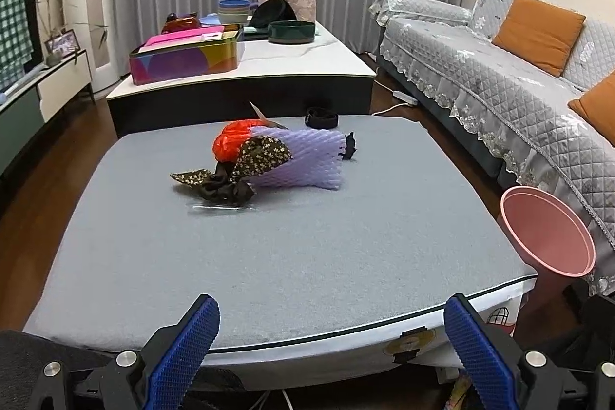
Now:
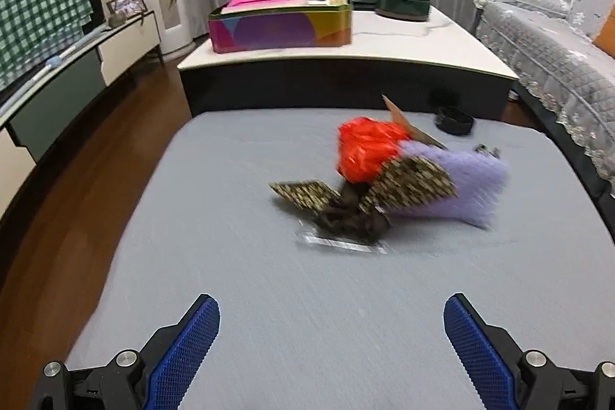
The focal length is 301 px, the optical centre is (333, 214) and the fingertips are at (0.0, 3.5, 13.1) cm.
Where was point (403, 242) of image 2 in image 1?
[265, 203]
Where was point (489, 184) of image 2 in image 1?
[329, 152]
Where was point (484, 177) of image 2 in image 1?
[323, 147]
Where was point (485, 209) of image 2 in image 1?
[331, 174]
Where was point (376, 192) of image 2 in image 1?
[237, 166]
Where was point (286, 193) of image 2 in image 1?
[181, 179]
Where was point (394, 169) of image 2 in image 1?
[246, 147]
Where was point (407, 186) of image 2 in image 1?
[256, 157]
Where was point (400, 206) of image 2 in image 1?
[254, 173]
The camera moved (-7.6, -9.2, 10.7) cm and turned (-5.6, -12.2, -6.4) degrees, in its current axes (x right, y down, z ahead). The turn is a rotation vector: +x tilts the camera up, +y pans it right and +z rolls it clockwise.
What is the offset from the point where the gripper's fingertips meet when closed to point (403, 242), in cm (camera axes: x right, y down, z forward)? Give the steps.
Same point in image 1: (265, 203)
Lens distortion: small
Without the rotation = (265, 203) rotated by (5.6, 12.2, 6.4) degrees = (333, 170)
Shift in y = 170 - 242 = -72 px
Pixels from centre = 170 - 214 = -44 px
Depth = (focal length * move down - pixels from centre * move ahead) / shift = (301 * (-9.2) - (-44) * 10.7) / (-72) = (-2769.2 - (-470.8)) / (-72) = -2298.4 / (-72) = 31.9 cm
Right of the camera ~ 7.6 cm
Down from the camera ~ 3.0 cm
From the fingertips = (right, down, depth) - fingertips = (7.6, 3.0, 31.9) - (0.0, 3.5, 13.1) = (7.6, -0.5, 18.8) cm
Would the fingertips close on that exact spot? no
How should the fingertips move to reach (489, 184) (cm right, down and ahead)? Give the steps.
Same point in image 1: (329, 152)
Lens distortion: too large to triangulate
Depth by eye ~ 29.8 cm
Right of the camera ~ 17.2 cm
Down from the camera ~ -3.3 cm
From the fingertips = (right, down, depth) - fingertips = (17.2, -3.3, 29.8) - (0.0, 3.5, 13.1) = (17.2, -6.8, 16.7) cm
Would the fingertips close on that exact spot? no
